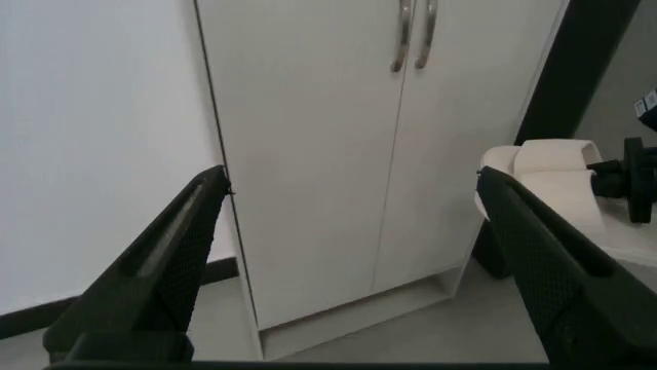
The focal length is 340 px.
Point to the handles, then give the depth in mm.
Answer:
(403, 30), 374 mm

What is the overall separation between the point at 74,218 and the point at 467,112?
688 millimetres

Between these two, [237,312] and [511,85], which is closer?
[511,85]

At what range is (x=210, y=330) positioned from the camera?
73.5cm

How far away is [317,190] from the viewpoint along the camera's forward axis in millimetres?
449

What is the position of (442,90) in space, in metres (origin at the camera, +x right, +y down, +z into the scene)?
(0.155, -0.128, 0.443)

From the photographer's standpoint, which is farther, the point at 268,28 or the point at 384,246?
the point at 384,246

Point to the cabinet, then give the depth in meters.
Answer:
[307,154], 0.411 meters

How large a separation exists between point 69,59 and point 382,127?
0.462 metres

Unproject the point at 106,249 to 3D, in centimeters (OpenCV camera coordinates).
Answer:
(-43.1, 12.1, 65.3)

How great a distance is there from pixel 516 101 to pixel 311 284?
1.420ft

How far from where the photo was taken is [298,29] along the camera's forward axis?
12.96 inches

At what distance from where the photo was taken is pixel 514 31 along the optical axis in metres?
0.439

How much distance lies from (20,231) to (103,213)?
12.8 cm

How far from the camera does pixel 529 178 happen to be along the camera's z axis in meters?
0.312

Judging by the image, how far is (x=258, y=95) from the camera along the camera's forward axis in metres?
0.345

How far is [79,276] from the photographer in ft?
2.169

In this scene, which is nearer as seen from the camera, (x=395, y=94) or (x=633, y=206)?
(x=633, y=206)

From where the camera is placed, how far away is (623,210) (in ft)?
1.002
